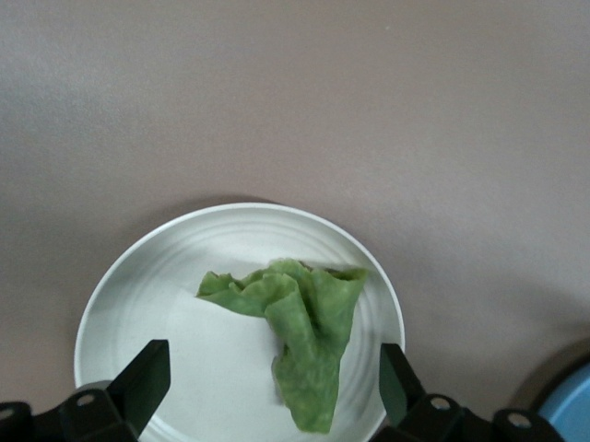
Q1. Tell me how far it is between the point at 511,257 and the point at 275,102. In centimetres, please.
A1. About 20.5 cm.

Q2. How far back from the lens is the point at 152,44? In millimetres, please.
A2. About 204 mm.

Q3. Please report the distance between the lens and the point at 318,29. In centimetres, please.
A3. About 21.8 cm.

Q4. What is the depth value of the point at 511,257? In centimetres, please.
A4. About 26.5 cm.

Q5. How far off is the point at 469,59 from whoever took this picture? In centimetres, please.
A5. About 23.6 cm.

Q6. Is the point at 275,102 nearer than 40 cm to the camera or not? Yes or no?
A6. Yes.

